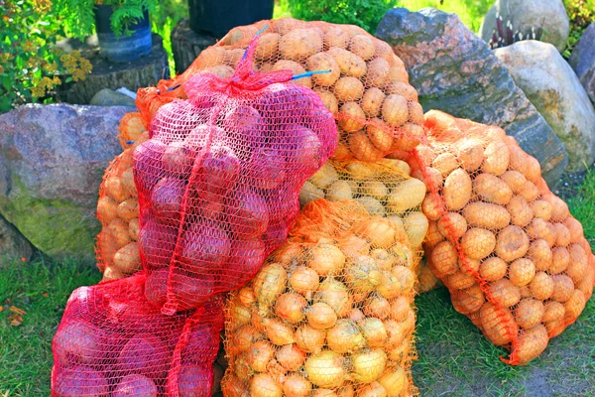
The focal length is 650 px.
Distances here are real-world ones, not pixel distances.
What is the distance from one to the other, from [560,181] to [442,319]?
1734 millimetres

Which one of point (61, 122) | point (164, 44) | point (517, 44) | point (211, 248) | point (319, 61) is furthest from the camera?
point (164, 44)

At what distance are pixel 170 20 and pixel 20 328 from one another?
3.48 m

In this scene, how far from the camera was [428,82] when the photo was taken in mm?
3971

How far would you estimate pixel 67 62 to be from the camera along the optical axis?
12.3 feet

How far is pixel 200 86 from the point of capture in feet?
8.79

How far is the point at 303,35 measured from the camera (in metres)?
2.91

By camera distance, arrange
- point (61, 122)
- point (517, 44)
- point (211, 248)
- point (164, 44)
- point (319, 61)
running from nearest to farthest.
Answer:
1. point (211, 248)
2. point (319, 61)
3. point (61, 122)
4. point (517, 44)
5. point (164, 44)

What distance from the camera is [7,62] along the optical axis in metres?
3.57

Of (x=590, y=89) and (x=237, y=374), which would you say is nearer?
(x=237, y=374)

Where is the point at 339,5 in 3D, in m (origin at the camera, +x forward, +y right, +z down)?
(4.30, 0.28, -1.27)

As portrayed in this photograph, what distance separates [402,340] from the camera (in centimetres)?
250

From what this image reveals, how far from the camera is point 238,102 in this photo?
2.50 metres

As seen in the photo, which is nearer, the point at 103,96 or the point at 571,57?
the point at 103,96

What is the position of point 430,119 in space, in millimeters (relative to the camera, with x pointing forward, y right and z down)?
(3426, 701, -414)

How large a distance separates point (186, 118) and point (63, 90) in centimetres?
194

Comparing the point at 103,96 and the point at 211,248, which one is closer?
the point at 211,248

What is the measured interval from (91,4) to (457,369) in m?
2.89

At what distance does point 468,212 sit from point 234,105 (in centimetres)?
117

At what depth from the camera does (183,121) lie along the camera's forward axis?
8.24ft

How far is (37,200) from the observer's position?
3.38 m

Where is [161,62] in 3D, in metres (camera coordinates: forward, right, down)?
(4.29, -0.90, -0.90)

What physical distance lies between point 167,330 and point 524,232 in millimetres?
1615
